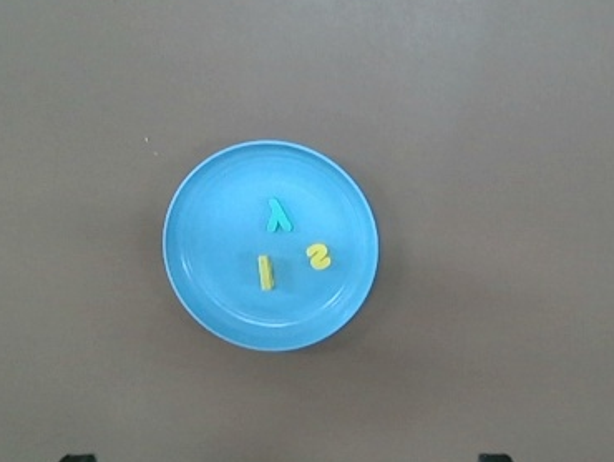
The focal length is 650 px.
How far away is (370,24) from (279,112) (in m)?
0.11

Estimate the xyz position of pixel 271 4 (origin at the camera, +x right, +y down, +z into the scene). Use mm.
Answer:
(-32, -203, 574)

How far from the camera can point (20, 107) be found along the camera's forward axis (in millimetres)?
609

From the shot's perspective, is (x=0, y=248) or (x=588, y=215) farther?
(x=0, y=248)

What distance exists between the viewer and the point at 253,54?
1.915 ft

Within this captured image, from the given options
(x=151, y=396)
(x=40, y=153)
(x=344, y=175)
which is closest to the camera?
(x=344, y=175)

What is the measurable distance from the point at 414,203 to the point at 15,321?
0.41 m

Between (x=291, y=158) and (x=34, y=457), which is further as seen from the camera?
(x=34, y=457)

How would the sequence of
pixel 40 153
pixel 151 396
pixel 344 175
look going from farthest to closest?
pixel 151 396, pixel 40 153, pixel 344 175

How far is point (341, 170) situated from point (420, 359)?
204mm

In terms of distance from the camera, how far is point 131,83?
0.60 meters

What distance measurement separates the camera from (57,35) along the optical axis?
59.4 centimetres

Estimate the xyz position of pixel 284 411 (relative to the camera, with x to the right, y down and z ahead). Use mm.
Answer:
(-22, 181, 649)

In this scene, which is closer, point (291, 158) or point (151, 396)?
point (291, 158)

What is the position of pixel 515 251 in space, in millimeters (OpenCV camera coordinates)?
(197, 19, 600)

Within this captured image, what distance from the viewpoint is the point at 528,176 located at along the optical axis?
58.6cm

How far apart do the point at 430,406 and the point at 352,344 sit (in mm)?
100

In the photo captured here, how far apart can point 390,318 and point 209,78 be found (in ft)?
0.93

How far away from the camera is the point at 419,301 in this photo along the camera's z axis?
61.6cm

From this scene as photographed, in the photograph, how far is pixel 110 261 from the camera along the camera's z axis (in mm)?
633

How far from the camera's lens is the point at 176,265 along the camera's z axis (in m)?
0.61

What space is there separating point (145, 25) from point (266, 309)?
28.5 cm

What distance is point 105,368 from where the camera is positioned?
65.4 centimetres
